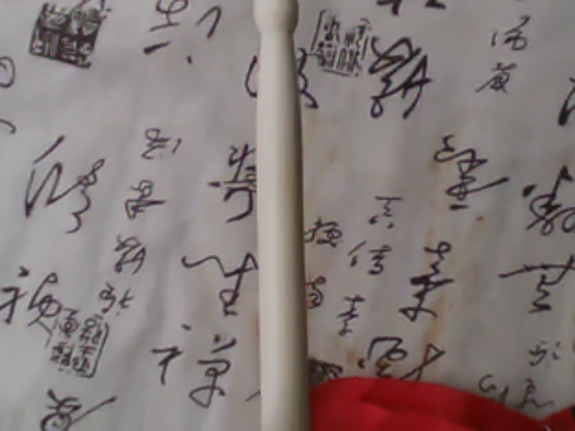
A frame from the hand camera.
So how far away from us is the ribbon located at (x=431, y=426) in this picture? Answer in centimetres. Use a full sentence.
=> In this image, the depth of the ribbon located at (x=431, y=426) is roughly 41.1 cm.
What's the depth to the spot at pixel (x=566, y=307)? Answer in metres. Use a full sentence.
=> Relative to the camera, the spot at pixel (x=566, y=307) sits at a depth of 0.430 m.
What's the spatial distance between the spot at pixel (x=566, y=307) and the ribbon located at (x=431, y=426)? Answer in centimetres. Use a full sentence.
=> The Euclidean distance from the spot at pixel (x=566, y=307) to the ribbon located at (x=431, y=426) measures 9.4 cm.
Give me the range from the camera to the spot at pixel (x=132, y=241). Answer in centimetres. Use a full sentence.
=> The estimated depth of the spot at pixel (x=132, y=241) from the camera is 42.9 cm.
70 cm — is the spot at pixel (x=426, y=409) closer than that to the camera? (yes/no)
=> Yes
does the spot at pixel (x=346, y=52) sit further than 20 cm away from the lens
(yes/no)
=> Yes
